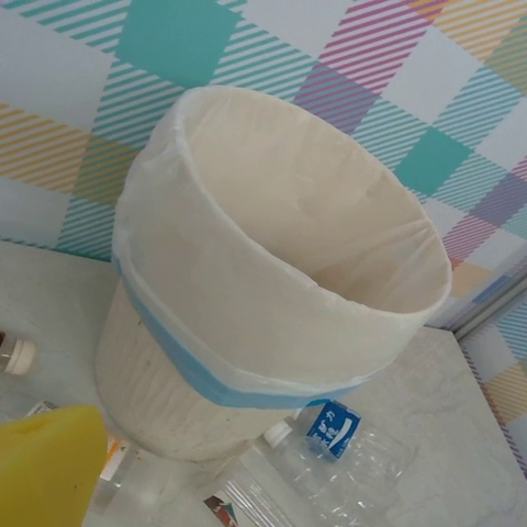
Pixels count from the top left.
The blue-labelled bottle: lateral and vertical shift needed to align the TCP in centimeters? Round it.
Shift 2 cm right and 33 cm down.
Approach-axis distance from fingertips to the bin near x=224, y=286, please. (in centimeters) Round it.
Something like 17 cm.
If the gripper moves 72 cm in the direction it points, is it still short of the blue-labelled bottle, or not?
Nope
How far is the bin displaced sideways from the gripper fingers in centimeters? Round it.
Something like 6 cm left.
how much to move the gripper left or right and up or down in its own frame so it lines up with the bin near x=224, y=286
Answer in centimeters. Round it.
It's 6 cm left and 6 cm down.
